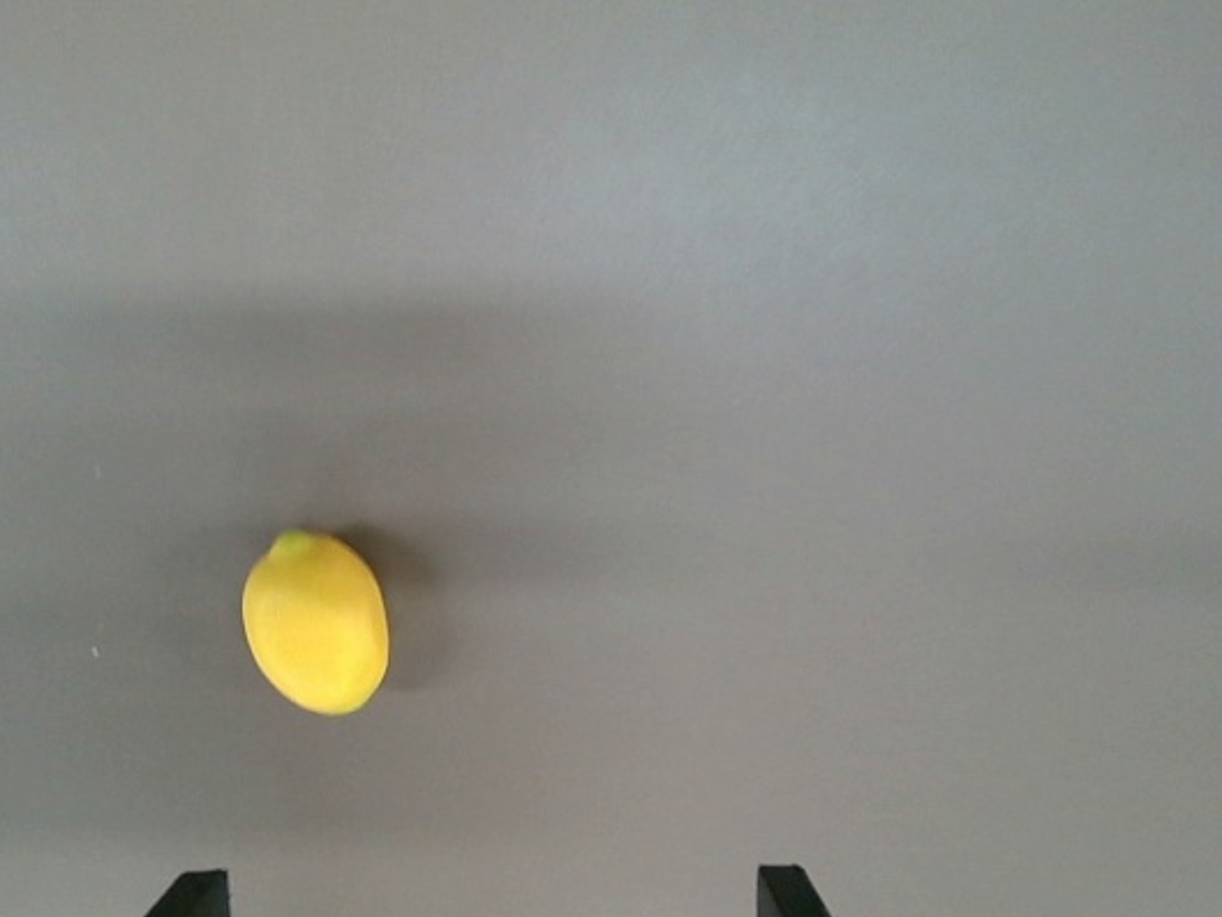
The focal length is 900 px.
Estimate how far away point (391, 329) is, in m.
0.412
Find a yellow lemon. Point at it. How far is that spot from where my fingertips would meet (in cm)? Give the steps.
Where the fingertips would meet: at (494, 883), depth: about 16.4 cm
Yellow lemon: at (313, 599), depth: about 40.3 cm
Ahead = object depth - fingertip depth = 40.3 - 16.4 = 23.9 cm
Right of the fingertips: about -9.8 cm
Down from the fingertips: about -4.1 cm
Distance = sqrt(ahead^2 + right^2 + down^2) = sqrt(23.9^2 + (-9.8)^2 + (-4.1)^2) = 26.2 cm
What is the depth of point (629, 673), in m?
0.466
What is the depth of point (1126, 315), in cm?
40.3
